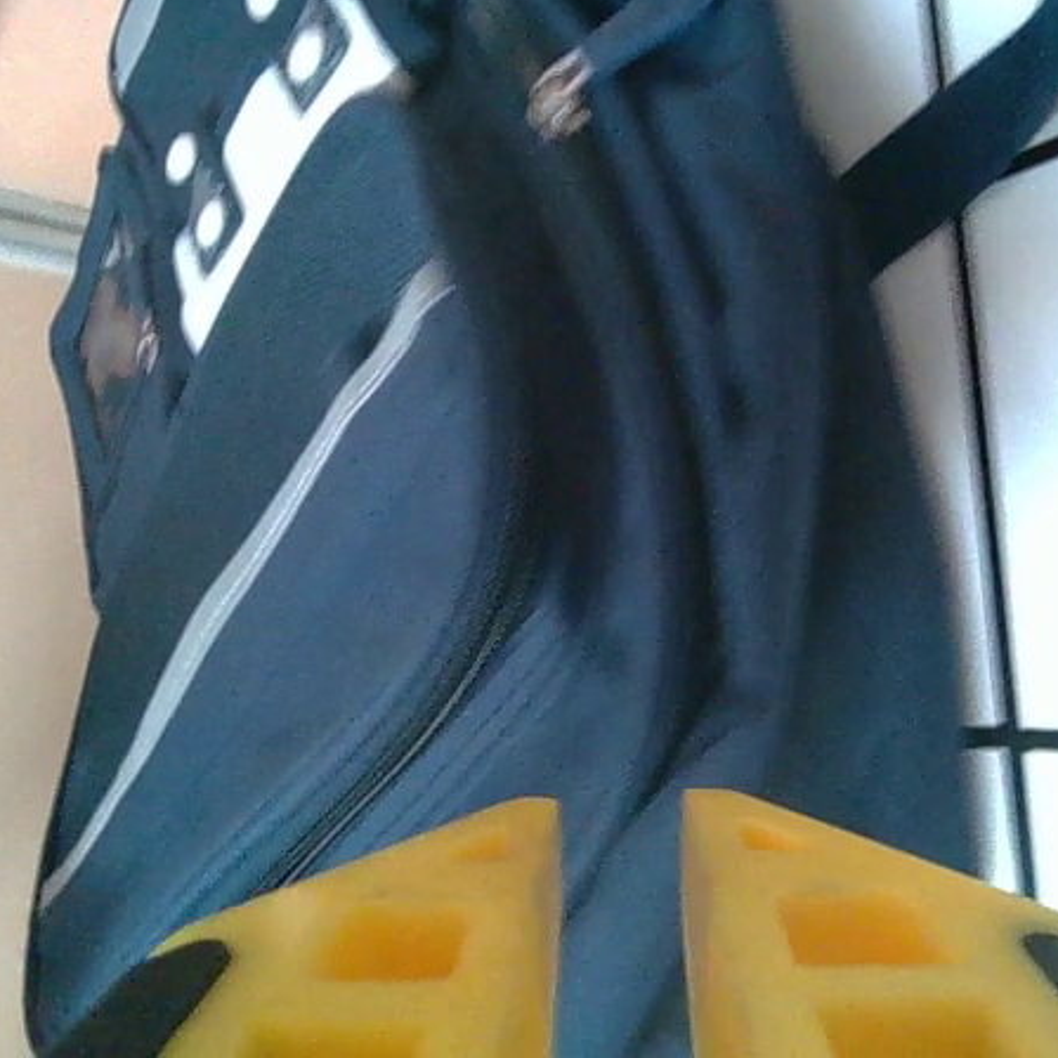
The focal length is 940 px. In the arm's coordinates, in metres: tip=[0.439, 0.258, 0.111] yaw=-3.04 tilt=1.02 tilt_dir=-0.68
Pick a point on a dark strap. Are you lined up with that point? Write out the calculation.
Dark strap: pixel (934, 166)
Going straight down, the gripper lands at: (1048, 770)
Gap right in the picture: about -0.008 m
Gap up in the picture: about 0.109 m
Picture right, in the arm's axes = (cos(yaw), sin(yaw)) = (cos(-3.04), sin(-3.04)) = (-0.995, -0.101)
Picture up, in the arm's axes = (-sin(yaw), cos(yaw)) = (0.101, -0.995)
Move = gap right * picture right + gap up * picture up = -0.008 * (-0.995, -0.101) + 0.109 * (0.101, -0.995) = (0.019, -0.108) m
New position = tip + move = (0.439, 0.258) + (0.019, -0.108) = (0.458, 0.150) m
Length of the move = sqrt(0.019^2 + (-0.108)^2) = 0.110 m
Lined up (within 0.02 m)? 0.110 >= 0.02, so no
